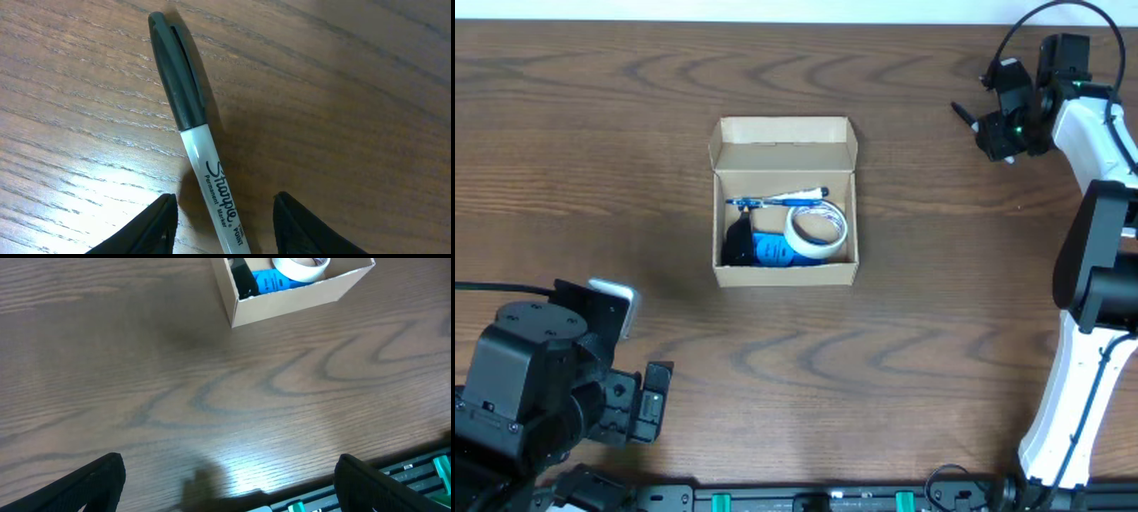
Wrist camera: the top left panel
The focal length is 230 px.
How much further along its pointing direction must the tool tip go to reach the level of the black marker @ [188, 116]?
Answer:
Estimated 1.5 centimetres.
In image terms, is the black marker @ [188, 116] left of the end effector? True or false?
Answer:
true
